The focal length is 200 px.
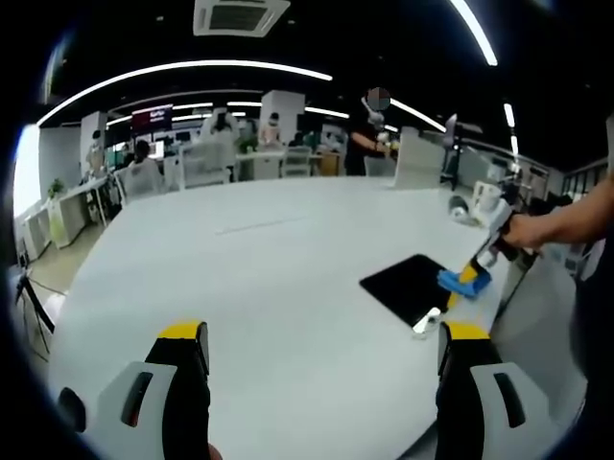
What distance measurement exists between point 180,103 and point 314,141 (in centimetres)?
401.7

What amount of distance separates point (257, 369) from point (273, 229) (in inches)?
15.68

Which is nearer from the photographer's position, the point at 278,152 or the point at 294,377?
the point at 294,377

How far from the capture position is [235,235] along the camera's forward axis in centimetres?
50.2

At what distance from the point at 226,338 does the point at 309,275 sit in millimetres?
196

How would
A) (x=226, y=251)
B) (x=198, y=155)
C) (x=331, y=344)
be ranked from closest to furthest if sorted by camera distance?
(x=331, y=344) → (x=226, y=251) → (x=198, y=155)

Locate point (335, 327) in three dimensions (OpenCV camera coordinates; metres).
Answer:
(0.026, 0.136, 0.272)

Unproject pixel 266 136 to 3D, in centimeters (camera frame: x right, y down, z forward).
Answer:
(-110.8, -210.1, 395.1)

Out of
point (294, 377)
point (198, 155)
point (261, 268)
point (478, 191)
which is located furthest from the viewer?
point (198, 155)

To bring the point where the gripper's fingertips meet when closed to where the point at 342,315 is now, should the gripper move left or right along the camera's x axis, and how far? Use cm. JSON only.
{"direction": "right", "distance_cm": 4.2}

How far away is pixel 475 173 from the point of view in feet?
15.242

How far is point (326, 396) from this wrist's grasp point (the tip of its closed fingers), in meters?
0.141

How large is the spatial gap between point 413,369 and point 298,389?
149 mm

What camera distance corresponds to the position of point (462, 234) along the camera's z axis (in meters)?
0.645

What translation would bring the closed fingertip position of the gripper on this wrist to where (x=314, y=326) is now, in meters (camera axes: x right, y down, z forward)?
(-0.002, 0.084, 0.148)

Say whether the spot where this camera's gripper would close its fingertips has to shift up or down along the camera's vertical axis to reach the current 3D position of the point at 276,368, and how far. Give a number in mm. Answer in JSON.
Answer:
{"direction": "down", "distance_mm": 113}

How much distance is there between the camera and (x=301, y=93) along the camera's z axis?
4.952m

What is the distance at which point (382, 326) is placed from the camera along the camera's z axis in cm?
27.5

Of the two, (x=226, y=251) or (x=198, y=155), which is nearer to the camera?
(x=226, y=251)

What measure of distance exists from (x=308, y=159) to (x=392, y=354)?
330.5cm

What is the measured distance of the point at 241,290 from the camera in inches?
12.72

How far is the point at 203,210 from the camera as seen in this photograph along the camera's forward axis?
2.148 feet

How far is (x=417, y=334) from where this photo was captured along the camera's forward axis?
25.4 cm

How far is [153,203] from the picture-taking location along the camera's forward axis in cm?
70.1

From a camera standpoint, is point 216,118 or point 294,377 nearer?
point 294,377

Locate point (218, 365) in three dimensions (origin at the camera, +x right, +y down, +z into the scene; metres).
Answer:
(-0.122, 0.163, 0.189)

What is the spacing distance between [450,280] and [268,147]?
398.3 centimetres
